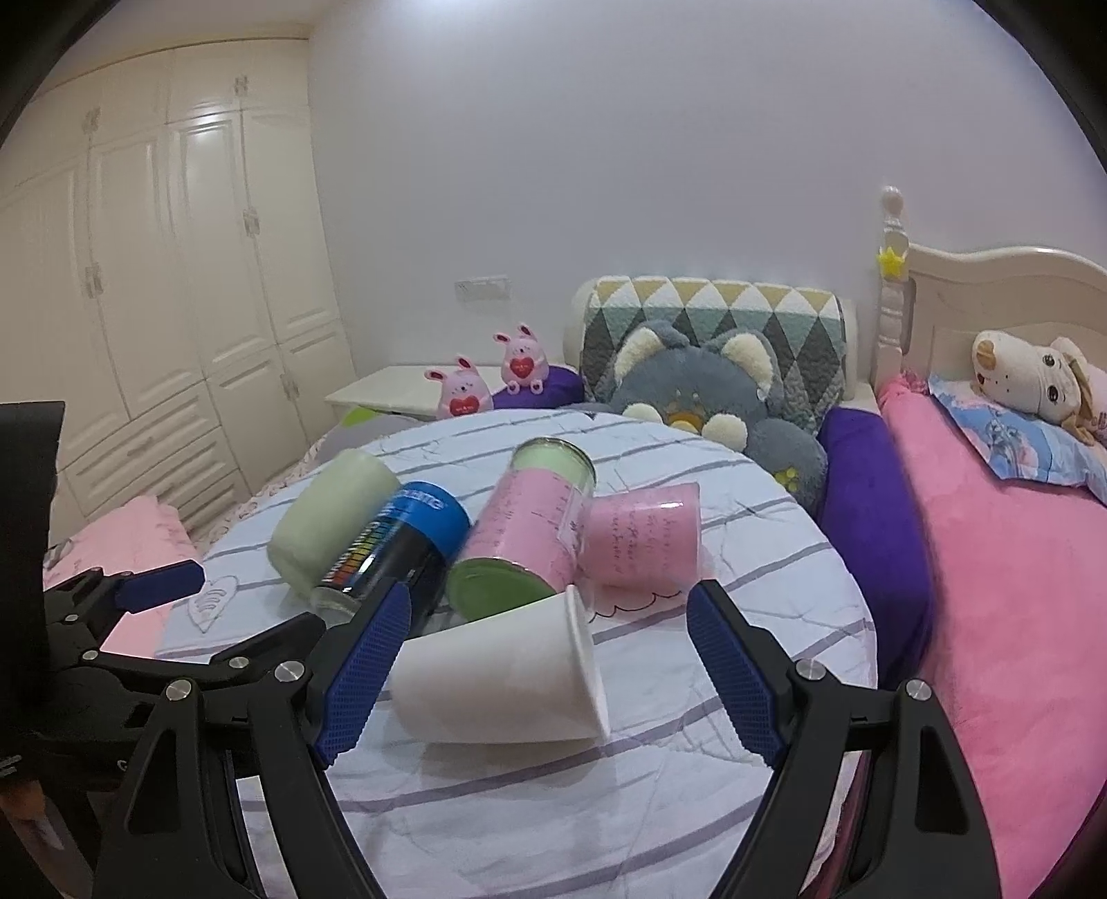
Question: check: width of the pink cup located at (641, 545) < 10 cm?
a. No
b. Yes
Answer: b

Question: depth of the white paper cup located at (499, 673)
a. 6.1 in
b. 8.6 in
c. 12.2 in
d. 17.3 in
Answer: a

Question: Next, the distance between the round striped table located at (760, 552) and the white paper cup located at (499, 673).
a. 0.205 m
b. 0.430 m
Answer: a

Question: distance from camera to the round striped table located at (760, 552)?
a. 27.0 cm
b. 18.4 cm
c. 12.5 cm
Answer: a

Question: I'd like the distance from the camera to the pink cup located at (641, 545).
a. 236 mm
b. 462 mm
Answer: a

